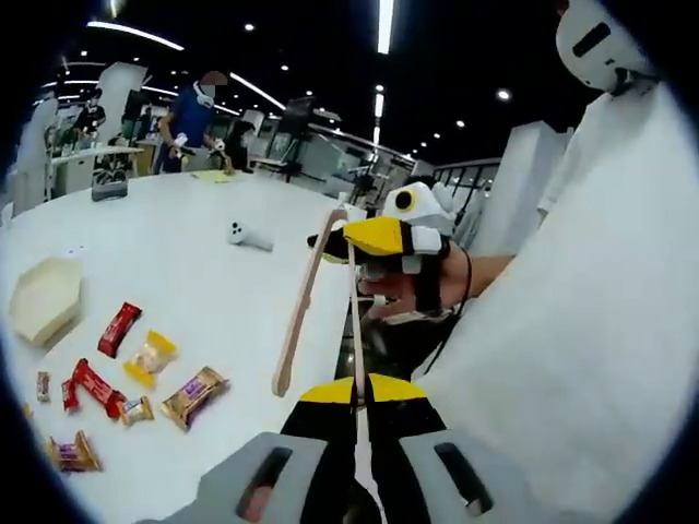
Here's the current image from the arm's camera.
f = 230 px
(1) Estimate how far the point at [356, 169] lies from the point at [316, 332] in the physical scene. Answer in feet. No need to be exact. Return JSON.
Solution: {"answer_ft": 18}
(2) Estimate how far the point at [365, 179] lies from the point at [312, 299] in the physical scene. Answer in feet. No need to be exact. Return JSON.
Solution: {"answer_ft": 17}
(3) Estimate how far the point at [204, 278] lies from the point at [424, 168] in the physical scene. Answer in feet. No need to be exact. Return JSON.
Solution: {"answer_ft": 20}
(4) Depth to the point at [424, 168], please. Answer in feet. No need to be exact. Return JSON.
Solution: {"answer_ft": 17}
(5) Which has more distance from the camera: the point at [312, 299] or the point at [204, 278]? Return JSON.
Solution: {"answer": "point at [312, 299]"}
